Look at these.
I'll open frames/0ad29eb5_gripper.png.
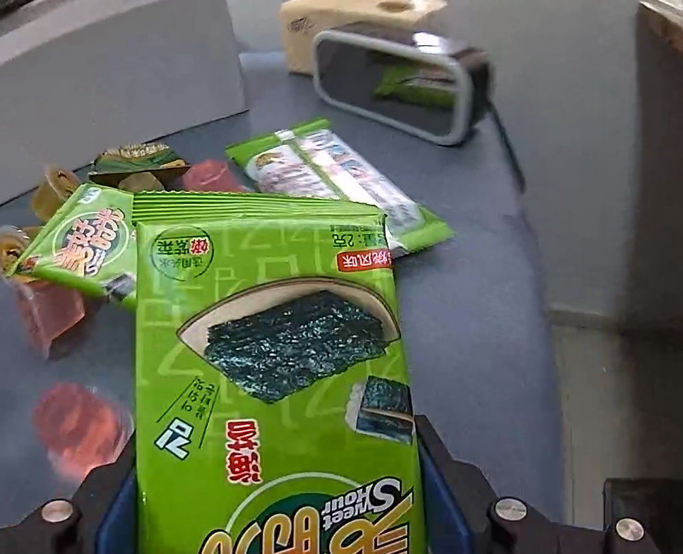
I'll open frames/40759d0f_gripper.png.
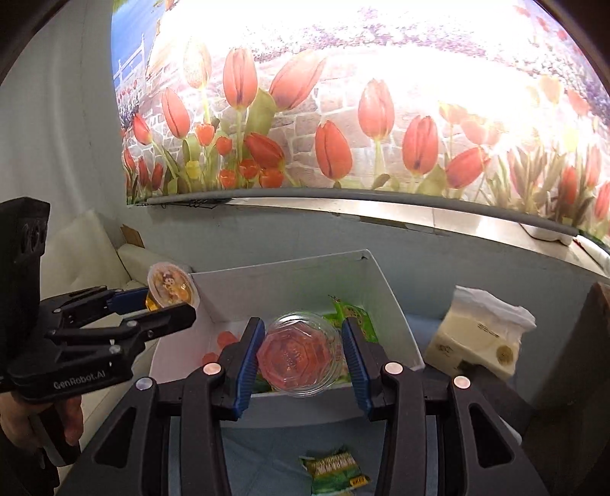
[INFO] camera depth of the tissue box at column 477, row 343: 223 millimeters.
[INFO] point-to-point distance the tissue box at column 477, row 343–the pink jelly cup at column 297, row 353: 262 millimeters.
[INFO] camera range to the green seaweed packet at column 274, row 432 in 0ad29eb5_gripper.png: 91 millimeters.
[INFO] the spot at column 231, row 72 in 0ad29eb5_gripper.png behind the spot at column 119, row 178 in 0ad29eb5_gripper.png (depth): 78 millimeters.
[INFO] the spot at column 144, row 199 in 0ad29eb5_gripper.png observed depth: 116 millimeters.
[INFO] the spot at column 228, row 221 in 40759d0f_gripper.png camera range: 591 millimeters.
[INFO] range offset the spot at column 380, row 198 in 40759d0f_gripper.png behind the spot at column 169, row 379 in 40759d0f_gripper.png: 130 millimeters.
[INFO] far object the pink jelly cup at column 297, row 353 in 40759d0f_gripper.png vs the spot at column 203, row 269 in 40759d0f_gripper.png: The spot at column 203, row 269 in 40759d0f_gripper.png.
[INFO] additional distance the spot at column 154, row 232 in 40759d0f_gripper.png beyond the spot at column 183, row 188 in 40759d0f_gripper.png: 316 millimeters.
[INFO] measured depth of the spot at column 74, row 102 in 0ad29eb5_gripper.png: 273 millimeters.
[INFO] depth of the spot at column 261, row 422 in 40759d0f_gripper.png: 232 millimeters.
